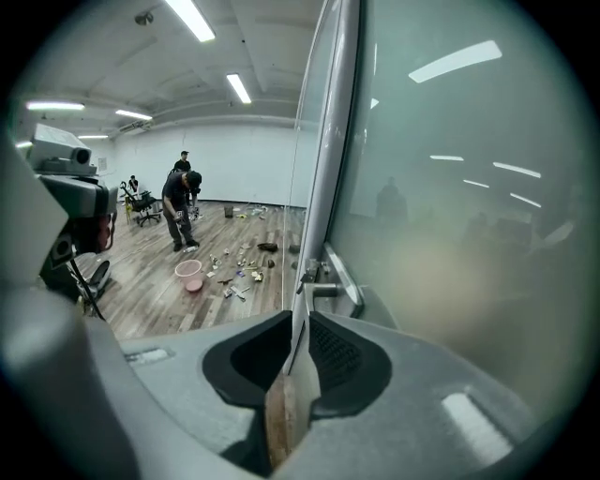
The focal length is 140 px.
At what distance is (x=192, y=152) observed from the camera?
130.77 inches

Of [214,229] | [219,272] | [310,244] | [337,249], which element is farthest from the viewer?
[214,229]

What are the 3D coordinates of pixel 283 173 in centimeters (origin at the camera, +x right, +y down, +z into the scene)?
(-57.2, -204.9, 412.7)

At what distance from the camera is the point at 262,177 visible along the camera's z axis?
408.1 centimetres

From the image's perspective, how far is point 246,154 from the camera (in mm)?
3672

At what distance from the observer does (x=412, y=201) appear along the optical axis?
94 millimetres

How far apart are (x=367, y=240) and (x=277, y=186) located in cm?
453.4

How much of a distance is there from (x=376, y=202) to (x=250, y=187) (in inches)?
182.85

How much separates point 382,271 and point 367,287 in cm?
3.5

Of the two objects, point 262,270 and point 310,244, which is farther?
point 262,270

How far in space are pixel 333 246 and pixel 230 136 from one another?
15.909 ft

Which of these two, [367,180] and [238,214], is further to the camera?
[238,214]

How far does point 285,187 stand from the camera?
4.34 meters

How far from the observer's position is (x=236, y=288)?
55.84 inches

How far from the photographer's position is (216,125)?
3111mm

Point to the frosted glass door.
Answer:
(469, 217)

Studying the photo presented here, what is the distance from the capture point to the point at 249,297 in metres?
1.35

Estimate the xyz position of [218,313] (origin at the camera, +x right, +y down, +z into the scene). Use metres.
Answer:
(-0.759, 0.671, 1.103)
